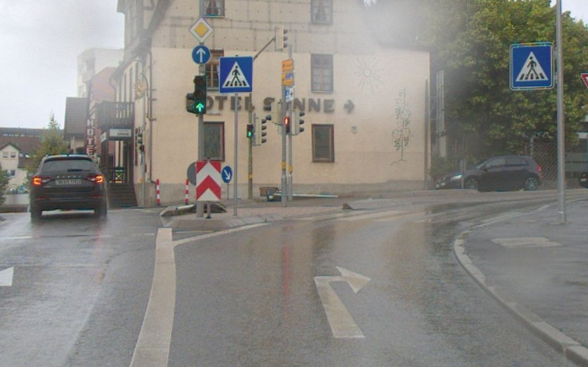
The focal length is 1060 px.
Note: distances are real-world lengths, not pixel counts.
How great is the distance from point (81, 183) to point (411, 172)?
26.6m

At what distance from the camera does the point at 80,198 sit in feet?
80.9

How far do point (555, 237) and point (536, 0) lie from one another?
3844cm

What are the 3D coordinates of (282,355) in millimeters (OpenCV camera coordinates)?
(-223, 3233, 21171)

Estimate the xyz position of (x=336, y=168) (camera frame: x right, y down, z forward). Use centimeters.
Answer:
(194, -68, 4819)

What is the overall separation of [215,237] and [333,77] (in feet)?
102

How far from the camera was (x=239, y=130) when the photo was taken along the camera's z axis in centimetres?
4701

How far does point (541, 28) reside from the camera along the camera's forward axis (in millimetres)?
50646

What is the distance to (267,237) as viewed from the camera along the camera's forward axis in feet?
70.8

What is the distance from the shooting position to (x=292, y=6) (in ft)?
157

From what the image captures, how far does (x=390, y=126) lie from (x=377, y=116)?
0.79 meters

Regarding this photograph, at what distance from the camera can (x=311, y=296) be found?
69.7 ft

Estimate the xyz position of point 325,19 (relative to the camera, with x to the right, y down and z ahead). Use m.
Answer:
(1.59, -7.89, 53.34)

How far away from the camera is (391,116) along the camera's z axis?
48958mm

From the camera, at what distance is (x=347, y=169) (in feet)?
158

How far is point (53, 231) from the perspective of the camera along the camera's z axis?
21.0 m
